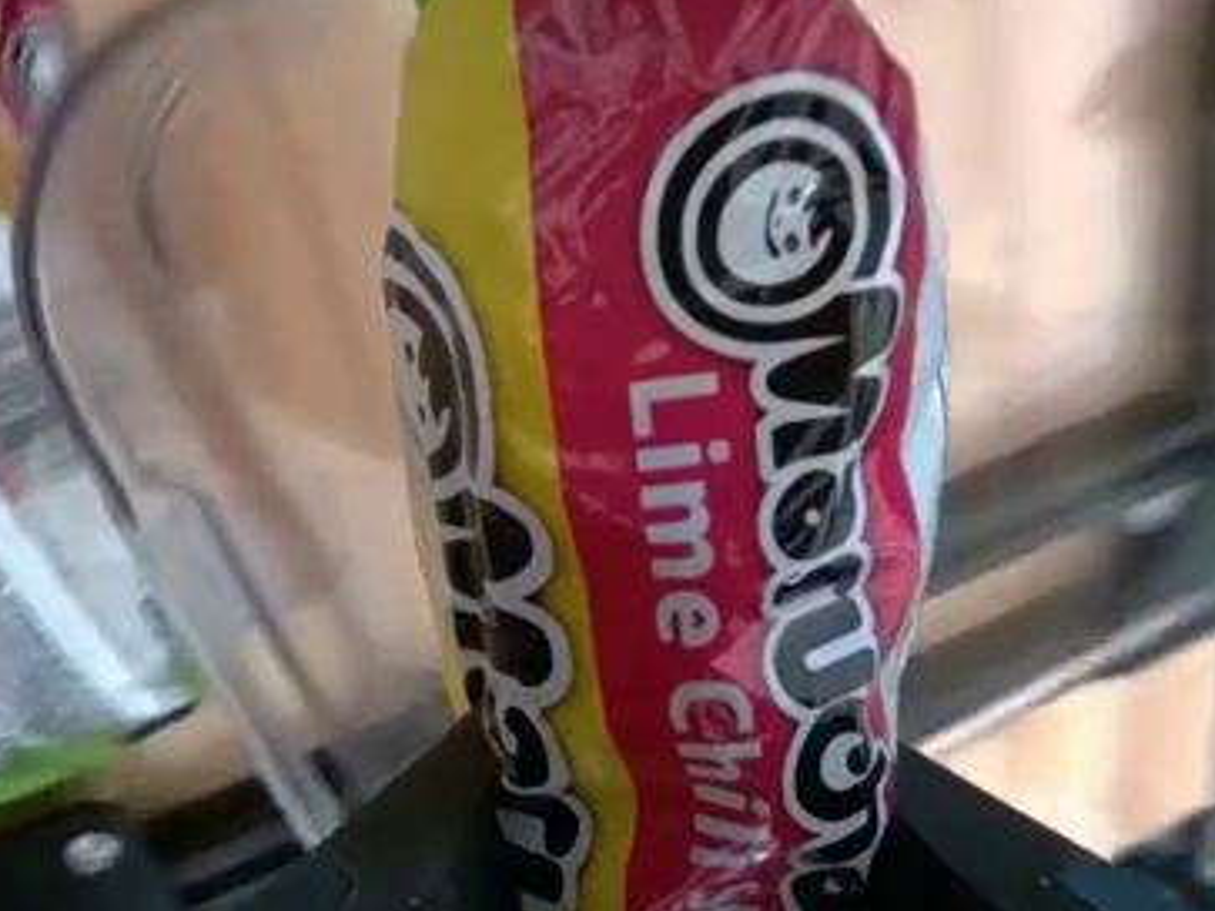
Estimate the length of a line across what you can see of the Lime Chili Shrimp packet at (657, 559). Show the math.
Actual size ≈ 3.6 cm
Edges: (426, 559), (925, 559)
Apparent size = 925 - 426 = 499 px
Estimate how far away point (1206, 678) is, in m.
0.424
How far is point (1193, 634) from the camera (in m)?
0.405
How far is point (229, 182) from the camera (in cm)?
21.2
